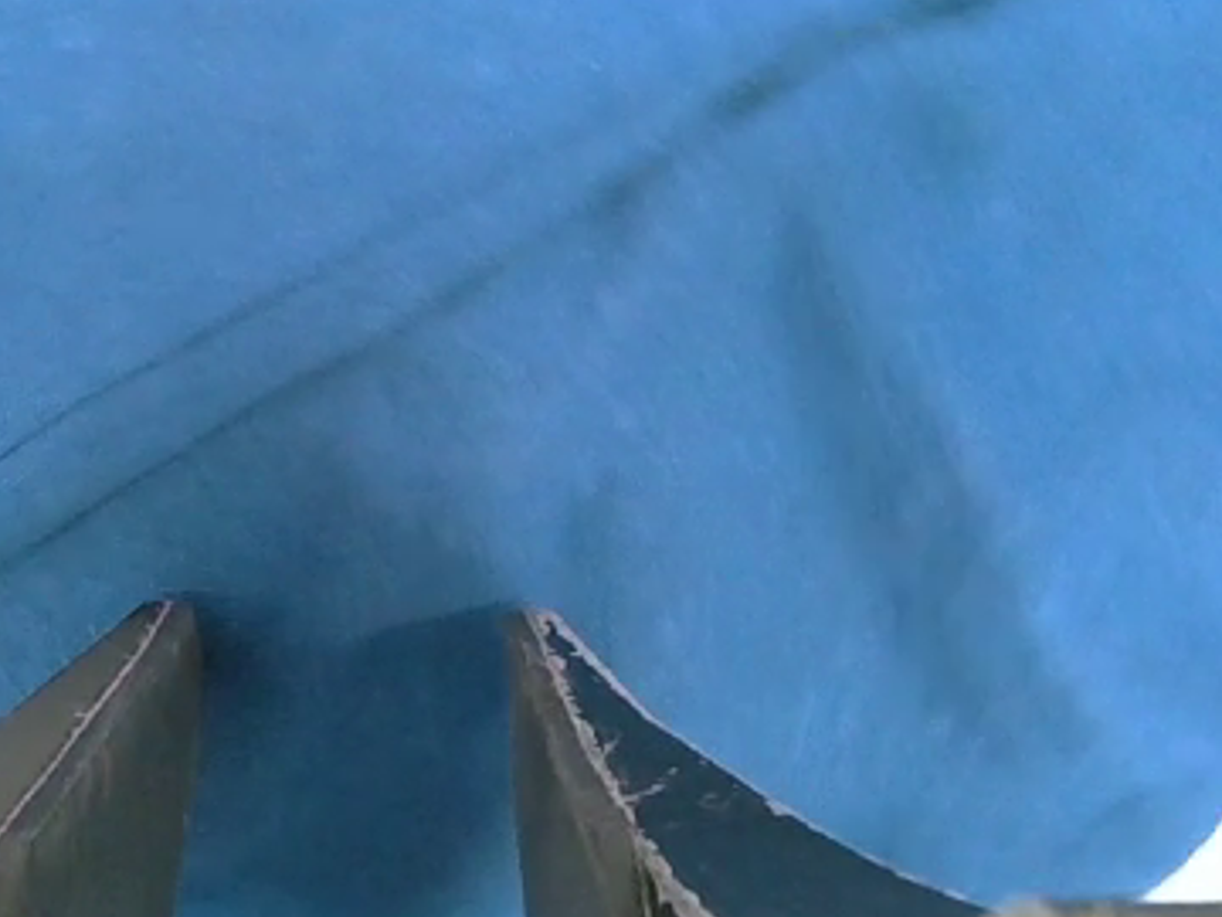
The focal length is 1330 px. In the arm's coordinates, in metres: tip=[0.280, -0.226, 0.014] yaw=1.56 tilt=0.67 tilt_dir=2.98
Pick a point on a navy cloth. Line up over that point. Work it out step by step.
Navy cloth: pixel (734, 130)
Spot straight below the gripper: (348, 638)
Gap right in the image ≈ 0.042 m
Gap up in the image ≈ 0.055 m
Image right, in the arm's axes = (cos(yaw), sin(yaw)) = (cos(1.56), sin(1.56)) = (0.011, 1.000)
Image up, in the arm's axes = (-sin(yaw), cos(yaw)) = (-1.000, 0.011)
Move = gap right × image right + gap up × image up = 0.042 × (0.011, 1.000) + 0.055 × (-1.000, 0.011) = (-0.055, 0.043) m
Target = tip + move = (0.280, -0.226) + (-0.055, 0.043) = (0.225, -0.183) m
Distance to move = √((-0.055)² + 0.043²) = 0.070 m
Already lined up (within 0.02 m)? 0.070 ≥ 0.02, so no
